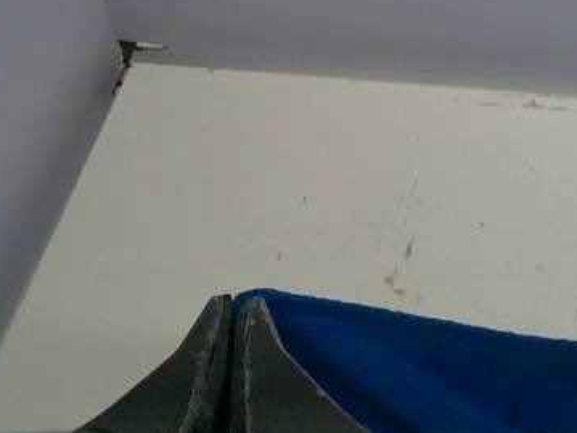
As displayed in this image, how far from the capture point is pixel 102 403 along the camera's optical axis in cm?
46.0

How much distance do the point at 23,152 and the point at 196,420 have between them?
0.53m

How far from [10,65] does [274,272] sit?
283 millimetres

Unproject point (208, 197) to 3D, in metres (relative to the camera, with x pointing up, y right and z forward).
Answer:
(0.018, -0.073, 0.568)

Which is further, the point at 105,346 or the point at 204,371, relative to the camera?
the point at 105,346

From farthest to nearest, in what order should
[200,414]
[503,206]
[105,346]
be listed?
[503,206] > [105,346] > [200,414]

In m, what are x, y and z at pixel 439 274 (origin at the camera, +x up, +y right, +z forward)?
(-0.047, 0.122, 0.510)

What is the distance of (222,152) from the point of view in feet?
1.97

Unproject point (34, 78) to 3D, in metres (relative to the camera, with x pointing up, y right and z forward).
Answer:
(0.126, -0.231, 0.560)

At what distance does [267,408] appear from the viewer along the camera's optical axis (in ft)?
0.28

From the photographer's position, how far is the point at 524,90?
0.63 m

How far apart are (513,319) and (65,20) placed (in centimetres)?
48.8

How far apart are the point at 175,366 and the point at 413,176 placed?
492 millimetres

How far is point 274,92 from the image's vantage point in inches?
25.33

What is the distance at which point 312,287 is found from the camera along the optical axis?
50.8 cm

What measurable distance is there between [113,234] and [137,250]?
29 mm

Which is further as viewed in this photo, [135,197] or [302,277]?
[135,197]

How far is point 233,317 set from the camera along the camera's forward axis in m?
0.13

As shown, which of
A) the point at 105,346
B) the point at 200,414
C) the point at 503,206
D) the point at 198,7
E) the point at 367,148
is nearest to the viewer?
the point at 200,414

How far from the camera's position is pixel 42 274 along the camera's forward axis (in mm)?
527

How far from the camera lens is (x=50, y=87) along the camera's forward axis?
1.926ft

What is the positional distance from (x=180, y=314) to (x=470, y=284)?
0.761 ft
